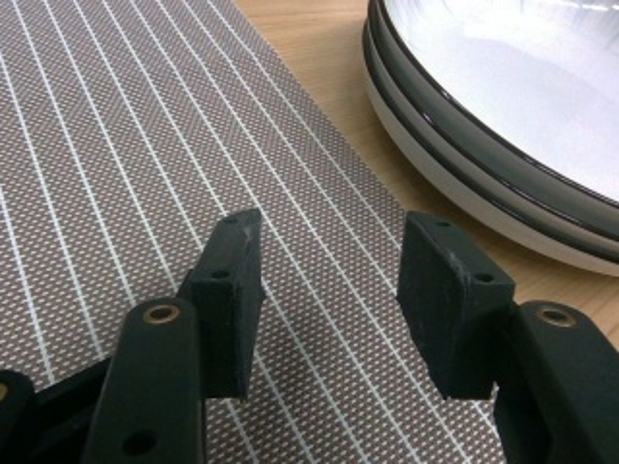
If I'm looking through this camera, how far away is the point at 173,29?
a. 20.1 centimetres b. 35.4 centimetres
a

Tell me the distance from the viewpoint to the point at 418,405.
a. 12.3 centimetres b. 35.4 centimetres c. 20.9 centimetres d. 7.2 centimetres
a

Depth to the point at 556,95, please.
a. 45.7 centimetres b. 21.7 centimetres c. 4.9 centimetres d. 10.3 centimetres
b

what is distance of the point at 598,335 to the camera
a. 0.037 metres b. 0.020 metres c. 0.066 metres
c

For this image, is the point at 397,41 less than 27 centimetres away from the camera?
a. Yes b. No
a

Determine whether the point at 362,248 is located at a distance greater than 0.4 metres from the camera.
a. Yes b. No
b

